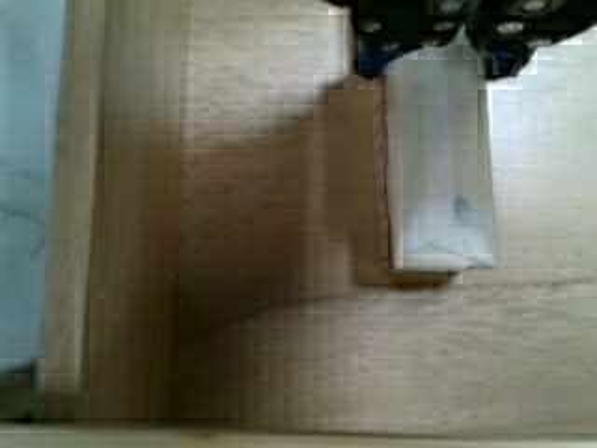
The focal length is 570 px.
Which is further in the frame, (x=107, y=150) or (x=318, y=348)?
(x=318, y=348)

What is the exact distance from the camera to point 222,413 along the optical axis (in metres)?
0.193

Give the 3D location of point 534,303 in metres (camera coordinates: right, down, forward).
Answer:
(0.082, 0.027, 0.198)

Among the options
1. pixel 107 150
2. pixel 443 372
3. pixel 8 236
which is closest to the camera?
pixel 107 150

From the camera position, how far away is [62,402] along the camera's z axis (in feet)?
0.373

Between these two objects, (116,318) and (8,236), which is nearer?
(116,318)

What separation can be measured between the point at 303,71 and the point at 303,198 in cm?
4.5

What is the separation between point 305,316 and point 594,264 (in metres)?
0.102

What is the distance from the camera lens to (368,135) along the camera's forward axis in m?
0.202

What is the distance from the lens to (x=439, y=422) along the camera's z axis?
19.4 cm

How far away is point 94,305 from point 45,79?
0.473 feet

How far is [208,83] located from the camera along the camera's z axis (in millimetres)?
202

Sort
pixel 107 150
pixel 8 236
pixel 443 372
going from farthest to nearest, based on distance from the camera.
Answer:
pixel 8 236 → pixel 443 372 → pixel 107 150

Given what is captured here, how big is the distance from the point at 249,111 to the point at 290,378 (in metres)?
0.093

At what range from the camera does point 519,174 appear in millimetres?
201

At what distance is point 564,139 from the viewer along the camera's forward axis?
0.202 metres

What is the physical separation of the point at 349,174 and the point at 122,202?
0.089 m

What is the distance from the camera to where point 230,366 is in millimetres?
194

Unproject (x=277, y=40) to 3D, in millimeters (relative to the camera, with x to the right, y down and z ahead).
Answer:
(-8, -65, 203)

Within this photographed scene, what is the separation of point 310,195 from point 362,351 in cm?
5.7

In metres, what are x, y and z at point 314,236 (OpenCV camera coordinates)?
(0.005, 0.004, 0.199)

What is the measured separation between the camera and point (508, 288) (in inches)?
7.80

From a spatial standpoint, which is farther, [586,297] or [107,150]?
[586,297]
